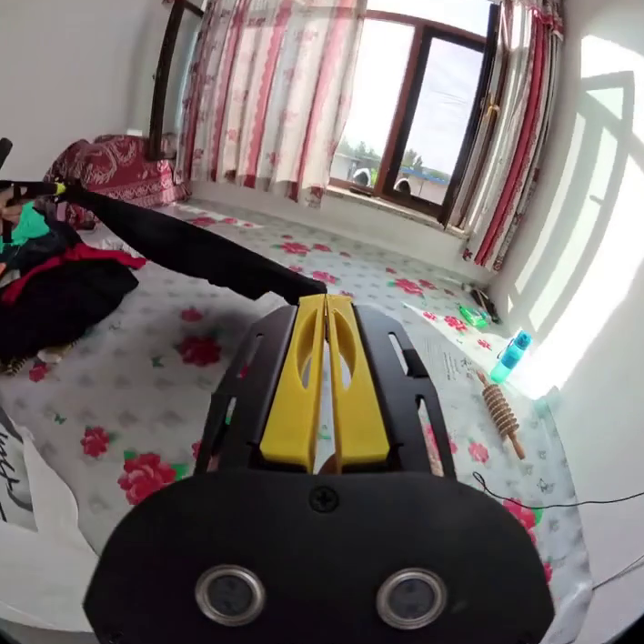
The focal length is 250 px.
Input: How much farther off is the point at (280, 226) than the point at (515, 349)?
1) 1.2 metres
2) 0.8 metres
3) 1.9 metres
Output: 1) 1.2 metres
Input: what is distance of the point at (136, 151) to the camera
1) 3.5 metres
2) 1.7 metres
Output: 2) 1.7 metres
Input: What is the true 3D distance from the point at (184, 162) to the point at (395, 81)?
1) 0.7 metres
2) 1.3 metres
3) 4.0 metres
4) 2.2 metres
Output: 4) 2.2 metres
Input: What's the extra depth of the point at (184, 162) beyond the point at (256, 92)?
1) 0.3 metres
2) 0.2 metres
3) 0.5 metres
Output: 3) 0.5 metres
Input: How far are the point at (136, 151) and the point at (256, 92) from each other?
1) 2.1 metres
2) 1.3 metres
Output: 2) 1.3 metres
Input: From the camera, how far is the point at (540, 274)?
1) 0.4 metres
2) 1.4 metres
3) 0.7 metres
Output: 2) 1.4 metres
